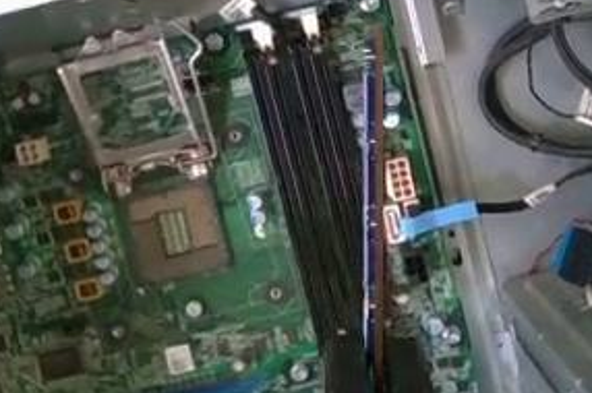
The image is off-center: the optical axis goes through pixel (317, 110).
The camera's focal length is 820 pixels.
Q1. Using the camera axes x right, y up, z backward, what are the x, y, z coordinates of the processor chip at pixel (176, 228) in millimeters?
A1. -65, -55, -374

